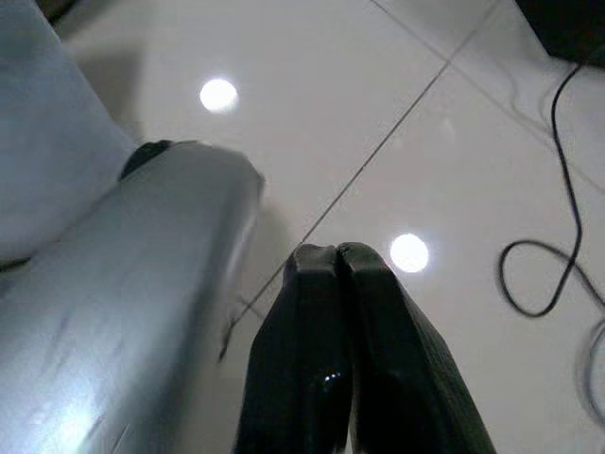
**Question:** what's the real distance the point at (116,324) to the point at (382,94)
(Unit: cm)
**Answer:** Close to 66.5 cm.

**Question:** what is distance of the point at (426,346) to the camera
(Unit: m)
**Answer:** Depth: 0.063 m.

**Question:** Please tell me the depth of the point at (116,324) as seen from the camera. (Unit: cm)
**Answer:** It's 10.0 cm away.

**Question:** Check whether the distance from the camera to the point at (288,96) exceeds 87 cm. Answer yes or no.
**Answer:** No

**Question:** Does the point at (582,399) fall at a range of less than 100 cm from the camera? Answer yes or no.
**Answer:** Yes

